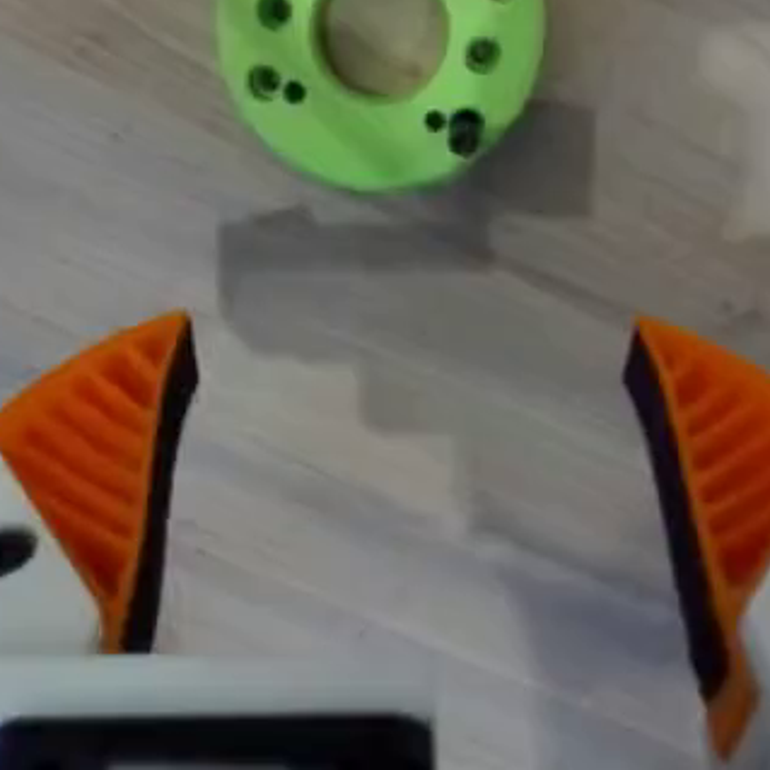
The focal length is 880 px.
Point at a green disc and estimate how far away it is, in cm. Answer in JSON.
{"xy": [380, 143], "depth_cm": 25.1}
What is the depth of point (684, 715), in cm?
33.9
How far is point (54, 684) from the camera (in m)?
0.094
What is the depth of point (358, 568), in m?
0.324
